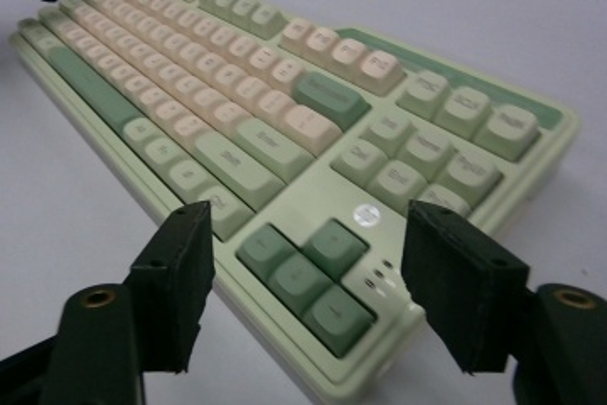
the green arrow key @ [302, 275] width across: 17 millimetres.
